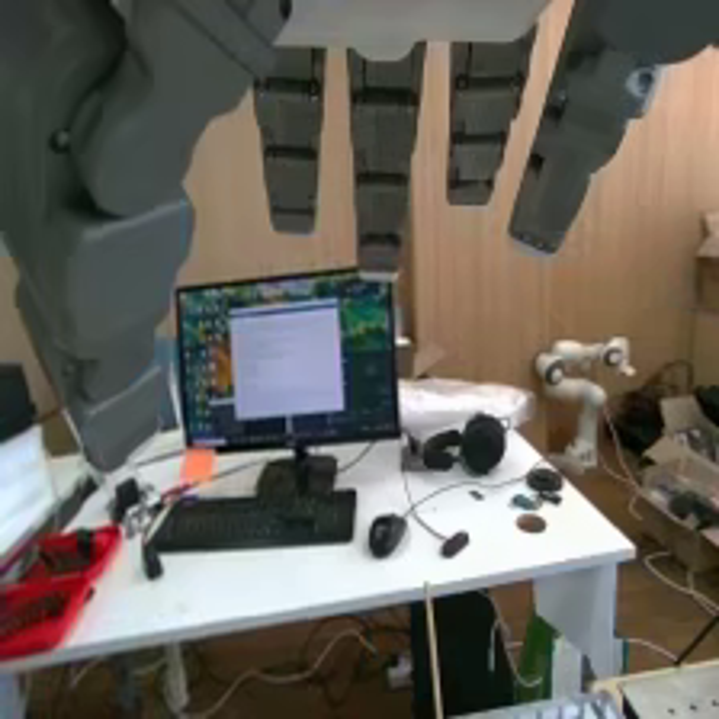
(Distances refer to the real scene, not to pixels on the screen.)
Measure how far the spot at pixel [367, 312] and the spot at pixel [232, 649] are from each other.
4.1 feet
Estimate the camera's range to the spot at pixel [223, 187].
8.4 feet
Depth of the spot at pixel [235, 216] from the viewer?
8.5 feet
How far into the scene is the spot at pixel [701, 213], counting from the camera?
9.2 feet
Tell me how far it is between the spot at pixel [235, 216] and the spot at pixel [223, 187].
0.5 feet
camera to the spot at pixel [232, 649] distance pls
5.6 feet
